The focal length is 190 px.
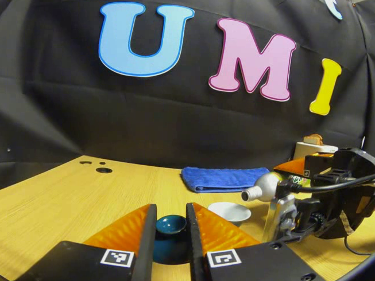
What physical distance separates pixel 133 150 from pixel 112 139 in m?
0.09

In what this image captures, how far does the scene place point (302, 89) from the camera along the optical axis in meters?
0.66

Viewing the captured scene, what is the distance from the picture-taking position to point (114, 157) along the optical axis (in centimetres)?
63.8

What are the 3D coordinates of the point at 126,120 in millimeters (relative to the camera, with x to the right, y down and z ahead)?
(-207, -77, 595)

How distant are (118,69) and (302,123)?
0.79m

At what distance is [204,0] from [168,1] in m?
0.14

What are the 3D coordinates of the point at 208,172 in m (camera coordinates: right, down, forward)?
(0.070, 0.121, 0.590)

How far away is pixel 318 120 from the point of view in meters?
0.72

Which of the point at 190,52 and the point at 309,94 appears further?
the point at 309,94

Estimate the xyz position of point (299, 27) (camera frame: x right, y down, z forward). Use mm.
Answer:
(553, -577, 590)

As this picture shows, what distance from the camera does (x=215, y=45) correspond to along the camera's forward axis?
561 mm

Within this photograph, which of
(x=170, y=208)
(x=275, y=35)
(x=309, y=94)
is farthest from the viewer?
(x=309, y=94)

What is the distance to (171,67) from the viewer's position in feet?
1.81

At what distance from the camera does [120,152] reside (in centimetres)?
63.4

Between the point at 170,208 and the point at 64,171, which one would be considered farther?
the point at 64,171

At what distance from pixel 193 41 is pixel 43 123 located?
656 millimetres

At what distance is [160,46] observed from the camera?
1.720 feet

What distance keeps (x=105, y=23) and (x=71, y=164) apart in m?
0.55

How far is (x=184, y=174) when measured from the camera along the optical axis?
577mm

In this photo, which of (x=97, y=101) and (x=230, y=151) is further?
(x=230, y=151)

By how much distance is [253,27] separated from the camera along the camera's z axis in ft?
1.85

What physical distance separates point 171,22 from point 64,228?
0.70 meters

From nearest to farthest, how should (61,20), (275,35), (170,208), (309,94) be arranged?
1. (170,208)
2. (61,20)
3. (275,35)
4. (309,94)
